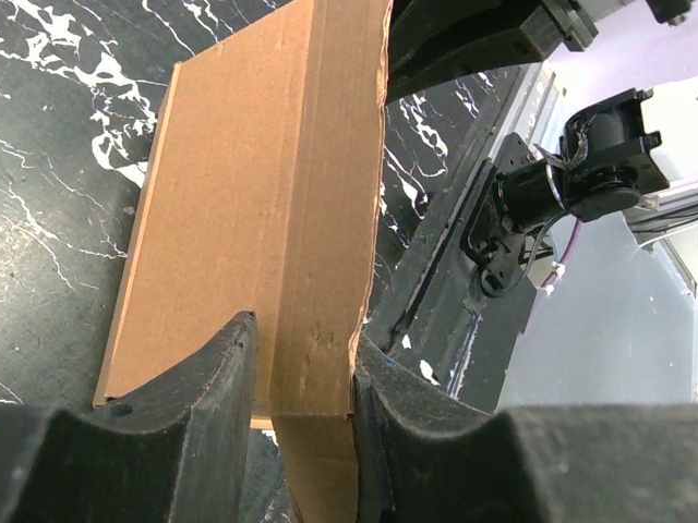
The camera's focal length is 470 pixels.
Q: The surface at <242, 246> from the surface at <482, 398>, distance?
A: 32.5 cm.
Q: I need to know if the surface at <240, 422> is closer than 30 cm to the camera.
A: Yes.
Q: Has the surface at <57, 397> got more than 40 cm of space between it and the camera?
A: No.
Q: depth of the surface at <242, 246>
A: 15.8 cm.
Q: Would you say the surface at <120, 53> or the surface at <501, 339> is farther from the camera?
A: The surface at <501, 339>.
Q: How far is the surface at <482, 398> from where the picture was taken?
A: 41.9 cm.
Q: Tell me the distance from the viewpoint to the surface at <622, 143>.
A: 40.4 cm.
